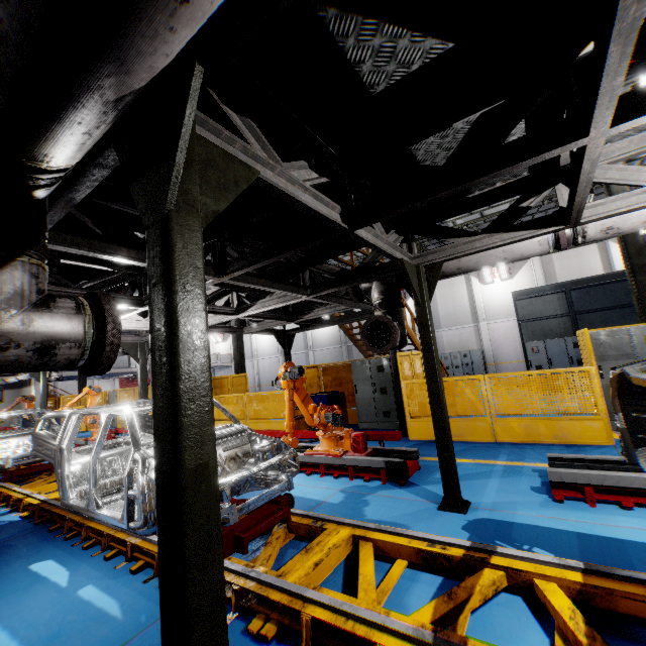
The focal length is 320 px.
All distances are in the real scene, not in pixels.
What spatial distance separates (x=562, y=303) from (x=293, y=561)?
1512 centimetres

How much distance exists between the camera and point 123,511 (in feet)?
12.1

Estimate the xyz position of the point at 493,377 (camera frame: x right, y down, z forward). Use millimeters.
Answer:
(3879, 1232, 7367)

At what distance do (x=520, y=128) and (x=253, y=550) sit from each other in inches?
216

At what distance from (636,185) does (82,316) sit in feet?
17.7

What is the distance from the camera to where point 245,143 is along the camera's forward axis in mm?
2166

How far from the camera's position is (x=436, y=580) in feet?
9.78

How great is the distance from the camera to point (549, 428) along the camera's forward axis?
6.71m

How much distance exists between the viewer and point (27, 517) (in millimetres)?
5812

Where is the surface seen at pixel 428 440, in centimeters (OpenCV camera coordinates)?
(263, 293, 804)

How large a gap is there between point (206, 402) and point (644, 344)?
30.0 ft

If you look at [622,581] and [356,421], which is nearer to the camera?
[622,581]

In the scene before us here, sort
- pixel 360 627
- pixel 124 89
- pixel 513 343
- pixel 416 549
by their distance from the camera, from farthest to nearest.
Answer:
pixel 513 343 → pixel 416 549 → pixel 360 627 → pixel 124 89

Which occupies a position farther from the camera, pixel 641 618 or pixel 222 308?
pixel 222 308

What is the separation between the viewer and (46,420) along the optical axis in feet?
18.5

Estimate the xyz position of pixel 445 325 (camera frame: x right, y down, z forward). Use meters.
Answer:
(9.69, 0.20, 25.52)

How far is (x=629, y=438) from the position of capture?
105 inches

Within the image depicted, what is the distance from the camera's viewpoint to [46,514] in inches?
224

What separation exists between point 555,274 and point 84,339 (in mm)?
26305

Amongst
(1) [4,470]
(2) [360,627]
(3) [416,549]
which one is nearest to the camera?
(2) [360,627]

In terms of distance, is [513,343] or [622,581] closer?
[622,581]

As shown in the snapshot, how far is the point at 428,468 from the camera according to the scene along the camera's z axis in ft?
19.7

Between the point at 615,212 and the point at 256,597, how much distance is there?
213 inches
